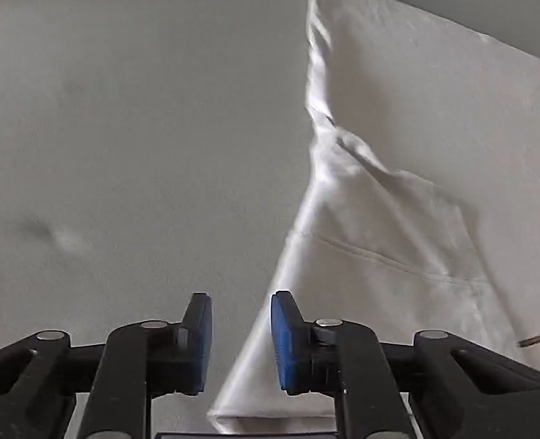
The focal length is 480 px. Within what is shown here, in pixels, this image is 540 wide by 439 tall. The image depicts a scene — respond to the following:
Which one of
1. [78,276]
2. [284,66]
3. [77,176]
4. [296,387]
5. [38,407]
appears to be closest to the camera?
[38,407]

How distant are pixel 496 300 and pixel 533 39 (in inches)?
17.55

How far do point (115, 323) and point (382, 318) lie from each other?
0.114 meters

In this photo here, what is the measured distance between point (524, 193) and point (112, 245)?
27.0 centimetres

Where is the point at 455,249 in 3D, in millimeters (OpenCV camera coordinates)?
(101, 17, 247)

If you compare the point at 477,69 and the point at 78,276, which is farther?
the point at 477,69

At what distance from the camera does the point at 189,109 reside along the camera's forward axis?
0.926ft

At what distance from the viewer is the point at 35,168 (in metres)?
0.226

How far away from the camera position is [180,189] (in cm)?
23.7

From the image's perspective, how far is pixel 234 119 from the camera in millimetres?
284

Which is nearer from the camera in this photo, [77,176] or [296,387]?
[296,387]

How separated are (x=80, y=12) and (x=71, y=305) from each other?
0.864 ft

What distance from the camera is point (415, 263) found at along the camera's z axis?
233mm

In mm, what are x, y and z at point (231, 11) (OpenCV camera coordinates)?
(-32, -175, 377)

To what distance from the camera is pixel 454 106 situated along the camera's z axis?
14.03 inches

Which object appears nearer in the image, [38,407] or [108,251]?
[38,407]

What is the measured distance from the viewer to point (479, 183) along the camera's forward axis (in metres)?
0.297

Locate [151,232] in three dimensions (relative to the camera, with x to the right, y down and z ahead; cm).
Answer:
(-5.5, 0.6, 21.6)

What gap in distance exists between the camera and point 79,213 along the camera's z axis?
0.215 metres

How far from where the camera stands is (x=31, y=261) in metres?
0.192

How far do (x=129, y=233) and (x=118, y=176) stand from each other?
0.038 meters

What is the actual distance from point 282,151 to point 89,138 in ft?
0.357

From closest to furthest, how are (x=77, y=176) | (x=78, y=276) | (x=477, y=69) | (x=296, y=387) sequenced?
(x=296, y=387) < (x=78, y=276) < (x=77, y=176) < (x=477, y=69)
